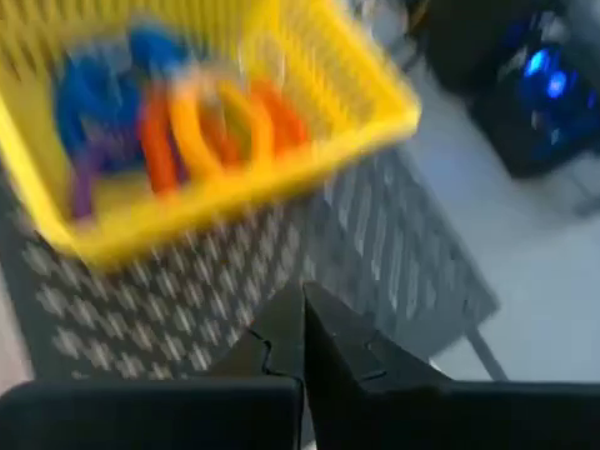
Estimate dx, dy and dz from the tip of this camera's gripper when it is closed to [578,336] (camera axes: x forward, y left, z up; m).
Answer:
(1.619, -1.127, -0.437)

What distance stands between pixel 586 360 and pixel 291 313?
203.2 cm

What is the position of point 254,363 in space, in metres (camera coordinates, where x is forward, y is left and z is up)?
(0.062, 0.007, -0.021)

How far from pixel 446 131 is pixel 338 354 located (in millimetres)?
2109

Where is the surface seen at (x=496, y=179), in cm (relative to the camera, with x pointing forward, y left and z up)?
(199.7, -93.0, 21.7)

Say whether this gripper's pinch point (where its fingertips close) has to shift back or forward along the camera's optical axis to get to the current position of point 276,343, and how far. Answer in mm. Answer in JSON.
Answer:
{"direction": "back", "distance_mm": 40}

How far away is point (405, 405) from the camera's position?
46mm

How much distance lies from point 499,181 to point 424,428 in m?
2.18

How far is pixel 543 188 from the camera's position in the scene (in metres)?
2.14

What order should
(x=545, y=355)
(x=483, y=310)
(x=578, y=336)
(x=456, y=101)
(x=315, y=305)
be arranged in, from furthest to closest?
(x=456, y=101) > (x=578, y=336) > (x=545, y=355) > (x=483, y=310) > (x=315, y=305)

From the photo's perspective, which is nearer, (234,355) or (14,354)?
(234,355)

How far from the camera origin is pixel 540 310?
170.5 cm

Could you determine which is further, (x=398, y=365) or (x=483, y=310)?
(x=483, y=310)

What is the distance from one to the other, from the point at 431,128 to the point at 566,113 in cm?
52.9

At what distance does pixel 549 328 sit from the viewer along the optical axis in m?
1.68

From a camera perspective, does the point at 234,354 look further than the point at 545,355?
No

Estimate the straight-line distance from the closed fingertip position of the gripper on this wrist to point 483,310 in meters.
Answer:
0.16

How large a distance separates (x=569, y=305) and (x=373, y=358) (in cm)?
209.2

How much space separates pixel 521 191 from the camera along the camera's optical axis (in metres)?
2.04

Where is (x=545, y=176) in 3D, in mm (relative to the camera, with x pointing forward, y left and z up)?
(2194, -1268, 249)

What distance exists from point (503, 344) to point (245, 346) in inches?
66.62

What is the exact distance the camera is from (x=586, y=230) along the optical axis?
2.13m

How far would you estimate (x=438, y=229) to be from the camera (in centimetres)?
24.4

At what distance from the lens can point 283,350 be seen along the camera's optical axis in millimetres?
67

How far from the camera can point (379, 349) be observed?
69 millimetres

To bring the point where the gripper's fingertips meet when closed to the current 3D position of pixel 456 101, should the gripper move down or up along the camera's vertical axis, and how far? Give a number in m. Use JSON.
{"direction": "up", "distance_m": 0.659}

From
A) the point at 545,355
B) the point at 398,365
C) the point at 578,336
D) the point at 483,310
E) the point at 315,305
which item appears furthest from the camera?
the point at 578,336
